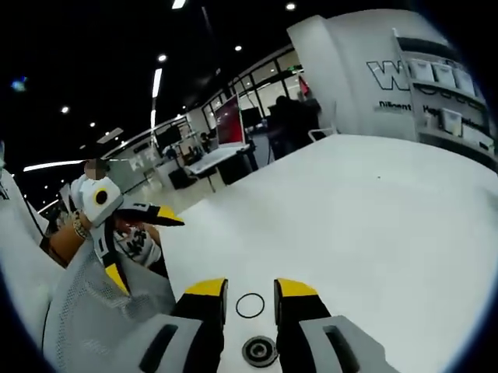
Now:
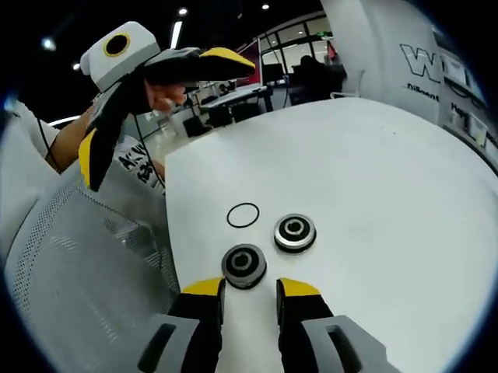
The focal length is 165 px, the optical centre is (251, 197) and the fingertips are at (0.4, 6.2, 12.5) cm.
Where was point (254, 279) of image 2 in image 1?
[268, 362]
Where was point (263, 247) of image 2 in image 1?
[273, 336]
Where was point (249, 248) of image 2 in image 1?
[262, 339]
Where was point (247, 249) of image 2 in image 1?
[261, 341]
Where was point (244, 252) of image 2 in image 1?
[260, 343]
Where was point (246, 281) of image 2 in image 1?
[264, 364]
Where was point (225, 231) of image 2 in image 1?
[237, 321]
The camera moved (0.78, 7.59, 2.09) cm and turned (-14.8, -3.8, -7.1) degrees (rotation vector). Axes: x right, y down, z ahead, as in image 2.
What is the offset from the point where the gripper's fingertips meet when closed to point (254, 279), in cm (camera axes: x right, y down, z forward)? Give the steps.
Match in image 1: (268, 362)
Lens distortion: too large to triangulate
Depth by eye ≈ 13.1 cm
Right of the camera ≈ 0.2 cm
Down from the camera ≈ 7.1 cm
From the fingertips = (right, down, depth) - fingertips = (0.2, 7.1, 13.1) - (0.4, 6.2, 12.5) = (-0.2, 0.9, 0.6) cm
Between the fingers? maybe
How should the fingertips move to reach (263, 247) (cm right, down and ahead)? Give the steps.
Match in image 1: (273, 336)
Lens distortion: too large to triangulate
Depth by eye ≈ 17.2 cm
Right of the camera = (x - centre x) · depth / focal length = (263 - 251) · 17.2 / 165 = 1.3 cm
Down from the camera = (y - centre y) · depth / focal length = (247 - 197) · 17.2 / 165 = 5.2 cm
From the fingertips = (right, down, depth) - fingertips = (1.3, 5.2, 17.2) - (0.4, 6.2, 12.5) = (0.9, -1.0, 4.7) cm
Between the fingers? no
